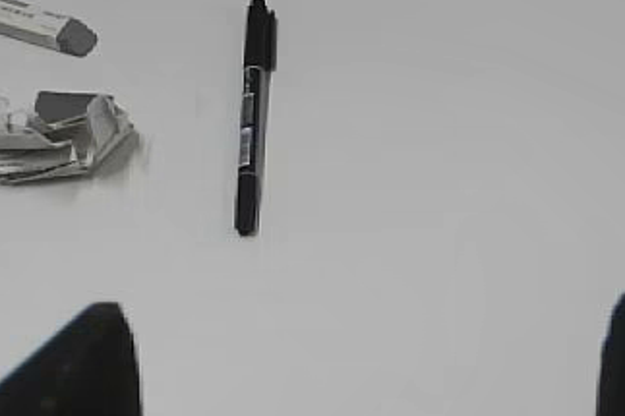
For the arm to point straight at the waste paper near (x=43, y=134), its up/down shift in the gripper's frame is 7 cm down.
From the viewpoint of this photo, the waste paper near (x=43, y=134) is 39 cm away.
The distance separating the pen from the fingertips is 32 cm.
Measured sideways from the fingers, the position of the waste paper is 13 cm to the left.
